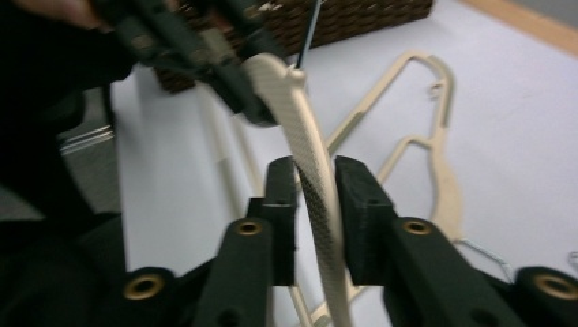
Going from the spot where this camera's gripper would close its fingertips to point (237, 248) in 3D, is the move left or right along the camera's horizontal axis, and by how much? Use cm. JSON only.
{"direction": "left", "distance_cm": 2.0}

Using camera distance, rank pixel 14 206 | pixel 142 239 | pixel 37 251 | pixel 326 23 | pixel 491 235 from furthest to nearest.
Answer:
pixel 14 206 > pixel 326 23 > pixel 37 251 > pixel 142 239 > pixel 491 235

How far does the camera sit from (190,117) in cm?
32.2

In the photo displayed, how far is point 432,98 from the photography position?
1.018ft

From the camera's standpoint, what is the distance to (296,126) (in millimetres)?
99

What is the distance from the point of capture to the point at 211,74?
13.7cm

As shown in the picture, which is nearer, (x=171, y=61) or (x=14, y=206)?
(x=171, y=61)

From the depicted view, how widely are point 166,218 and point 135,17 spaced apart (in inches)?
6.55

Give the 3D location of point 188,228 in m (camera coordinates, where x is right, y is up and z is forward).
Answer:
(-0.080, -0.053, 0.239)

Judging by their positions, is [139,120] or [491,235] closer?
[491,235]

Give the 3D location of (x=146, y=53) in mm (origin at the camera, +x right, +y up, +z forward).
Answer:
(-58, 45, 121)

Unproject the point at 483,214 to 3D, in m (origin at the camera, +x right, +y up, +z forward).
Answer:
(0.149, -0.039, 0.225)

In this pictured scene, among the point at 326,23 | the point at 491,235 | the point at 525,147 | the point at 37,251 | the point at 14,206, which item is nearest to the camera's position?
the point at 491,235

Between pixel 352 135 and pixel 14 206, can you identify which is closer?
pixel 352 135

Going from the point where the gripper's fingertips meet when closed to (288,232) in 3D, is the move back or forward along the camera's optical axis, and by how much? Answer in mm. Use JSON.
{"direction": "back", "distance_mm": 36}

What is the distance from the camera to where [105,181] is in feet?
3.534

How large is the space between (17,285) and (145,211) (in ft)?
0.410

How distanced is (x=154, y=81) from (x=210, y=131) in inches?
5.12

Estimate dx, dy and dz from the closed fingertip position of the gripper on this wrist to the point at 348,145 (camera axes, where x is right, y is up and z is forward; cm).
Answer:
(4.7, 2.4, 16.7)

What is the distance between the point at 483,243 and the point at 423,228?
18.3cm

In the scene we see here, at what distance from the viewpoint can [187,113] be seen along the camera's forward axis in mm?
327

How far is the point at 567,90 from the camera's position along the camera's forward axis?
0.985 feet

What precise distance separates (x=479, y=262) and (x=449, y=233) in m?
0.025

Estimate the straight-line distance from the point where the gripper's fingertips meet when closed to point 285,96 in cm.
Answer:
3.7

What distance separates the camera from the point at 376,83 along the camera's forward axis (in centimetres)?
32.5

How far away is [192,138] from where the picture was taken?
11.88 inches

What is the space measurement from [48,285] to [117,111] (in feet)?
0.613
